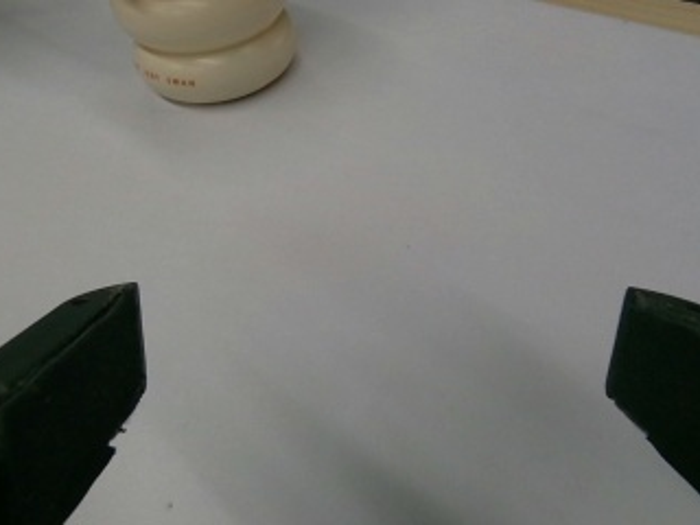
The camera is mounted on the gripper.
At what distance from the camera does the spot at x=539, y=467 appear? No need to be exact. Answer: Its depth is about 150 mm.
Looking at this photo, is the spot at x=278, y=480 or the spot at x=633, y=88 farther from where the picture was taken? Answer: Probably the spot at x=633, y=88.
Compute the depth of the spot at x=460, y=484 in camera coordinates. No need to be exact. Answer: Looks like 148 mm.
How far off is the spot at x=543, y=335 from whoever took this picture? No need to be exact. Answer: Estimated at 177 mm.
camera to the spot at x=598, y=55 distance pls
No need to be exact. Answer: Roughly 292 mm from the viewpoint.
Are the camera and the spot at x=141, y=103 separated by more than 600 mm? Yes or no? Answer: no
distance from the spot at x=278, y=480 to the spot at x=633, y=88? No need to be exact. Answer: Looks like 270 mm.
